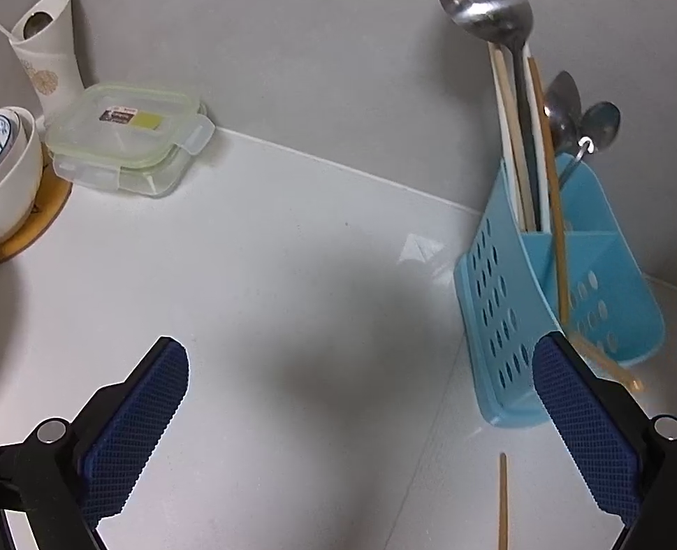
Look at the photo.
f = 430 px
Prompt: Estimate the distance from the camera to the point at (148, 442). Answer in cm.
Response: 8.9

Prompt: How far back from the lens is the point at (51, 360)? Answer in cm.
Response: 30.5

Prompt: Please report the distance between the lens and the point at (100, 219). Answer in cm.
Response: 39.0

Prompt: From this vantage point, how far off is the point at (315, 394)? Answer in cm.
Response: 31.0

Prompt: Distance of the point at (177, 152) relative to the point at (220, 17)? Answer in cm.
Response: 13.6

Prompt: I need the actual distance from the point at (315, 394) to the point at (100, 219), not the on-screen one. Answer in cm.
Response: 27.7

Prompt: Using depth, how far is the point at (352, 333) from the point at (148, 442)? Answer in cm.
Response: 25.6

